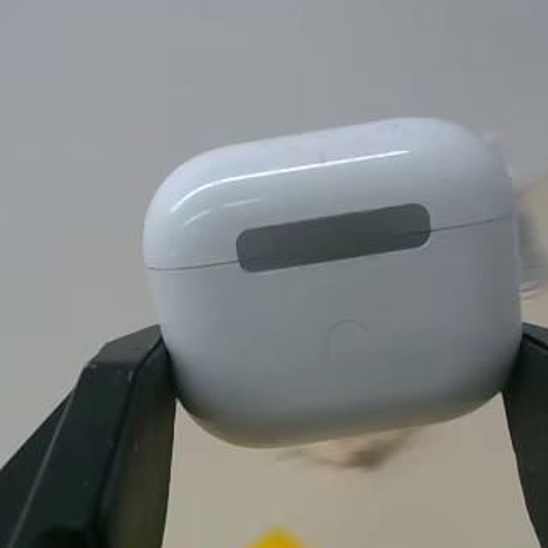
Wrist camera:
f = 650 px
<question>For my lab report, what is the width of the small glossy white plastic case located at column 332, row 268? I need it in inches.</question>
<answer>1.9</answer>
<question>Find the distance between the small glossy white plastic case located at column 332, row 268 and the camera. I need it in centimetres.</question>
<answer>8.2</answer>
